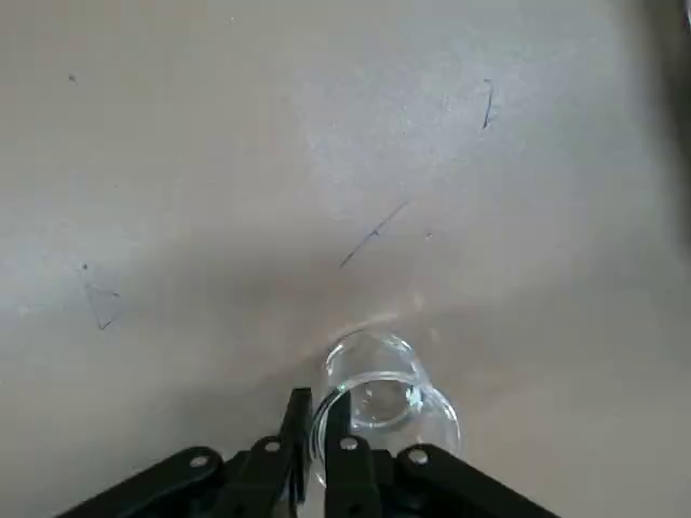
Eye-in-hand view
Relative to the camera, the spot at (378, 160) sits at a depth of 18.3 centimetres.
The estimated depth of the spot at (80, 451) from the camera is 20.2 centimetres.
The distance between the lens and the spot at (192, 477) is 9.7 centimetres.
